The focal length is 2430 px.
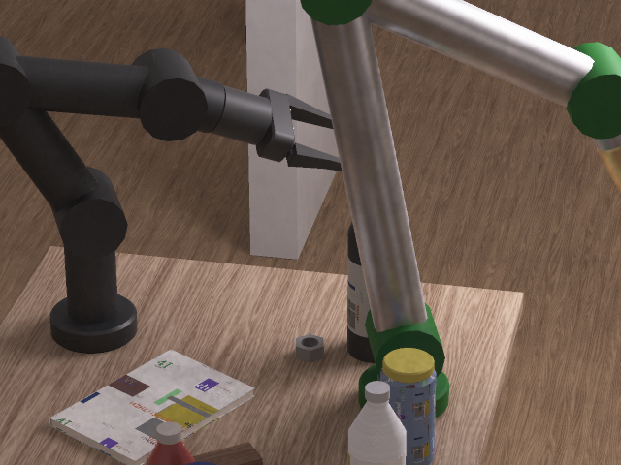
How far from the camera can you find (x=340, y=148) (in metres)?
3.044

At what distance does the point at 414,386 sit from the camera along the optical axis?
119.66 inches

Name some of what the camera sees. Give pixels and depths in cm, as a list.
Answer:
- nut [310,348]: 333.6 cm
- book [150,403]: 322.8 cm

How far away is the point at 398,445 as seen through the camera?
2899 millimetres

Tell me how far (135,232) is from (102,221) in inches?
74.22

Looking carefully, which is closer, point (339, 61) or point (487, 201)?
point (339, 61)

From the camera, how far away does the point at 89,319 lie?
11.040 feet

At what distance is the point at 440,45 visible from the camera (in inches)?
117.97

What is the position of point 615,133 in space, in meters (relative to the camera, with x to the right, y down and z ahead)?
(0.389, -0.127, 3.095)

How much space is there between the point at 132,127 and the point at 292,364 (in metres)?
2.349

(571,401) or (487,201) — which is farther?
(487,201)

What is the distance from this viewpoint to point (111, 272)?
3.348m

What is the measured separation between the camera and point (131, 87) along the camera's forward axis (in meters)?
3.205

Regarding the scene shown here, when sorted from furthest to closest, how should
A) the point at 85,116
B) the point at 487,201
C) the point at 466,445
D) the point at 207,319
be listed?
the point at 85,116 > the point at 487,201 > the point at 207,319 > the point at 466,445

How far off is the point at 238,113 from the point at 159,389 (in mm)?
386

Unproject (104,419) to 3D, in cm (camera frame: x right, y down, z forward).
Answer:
(-27.1, 24.7, 319.3)

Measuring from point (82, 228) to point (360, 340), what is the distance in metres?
0.410

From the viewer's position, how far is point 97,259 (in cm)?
332.3
